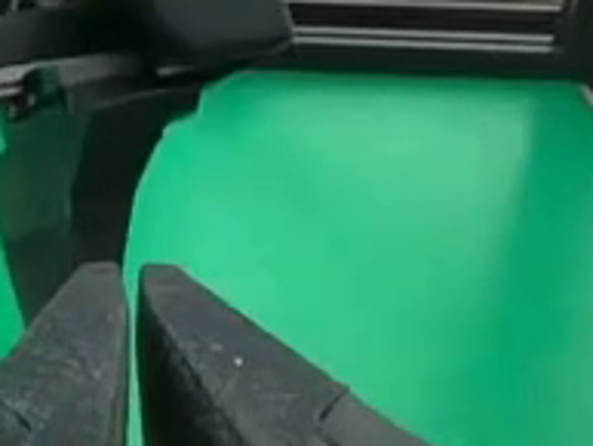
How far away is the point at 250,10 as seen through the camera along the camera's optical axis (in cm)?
20.8

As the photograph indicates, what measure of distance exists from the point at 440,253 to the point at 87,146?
294 millimetres

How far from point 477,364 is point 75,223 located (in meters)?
0.248

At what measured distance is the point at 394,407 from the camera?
1.284 ft

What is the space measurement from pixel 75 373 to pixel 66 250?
13.1cm

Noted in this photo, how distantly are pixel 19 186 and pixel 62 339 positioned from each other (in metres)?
0.137

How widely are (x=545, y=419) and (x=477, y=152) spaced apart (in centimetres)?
17.5

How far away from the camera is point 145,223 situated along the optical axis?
1.496ft

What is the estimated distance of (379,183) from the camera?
506 millimetres

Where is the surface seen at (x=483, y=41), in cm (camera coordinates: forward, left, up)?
(60.3, -10.2, 10.4)

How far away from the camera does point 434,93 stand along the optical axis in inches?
22.88

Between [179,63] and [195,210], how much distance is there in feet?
0.898

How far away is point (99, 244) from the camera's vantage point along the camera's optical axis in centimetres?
20.6

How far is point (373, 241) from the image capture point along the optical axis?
46.8 centimetres

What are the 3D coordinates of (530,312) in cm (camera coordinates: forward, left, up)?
(44.4, -9.0, -3.5)

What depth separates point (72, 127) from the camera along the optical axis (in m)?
0.194

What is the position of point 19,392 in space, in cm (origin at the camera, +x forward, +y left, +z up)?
(7.3, 2.0, -1.3)

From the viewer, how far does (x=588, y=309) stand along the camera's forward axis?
45.1 centimetres
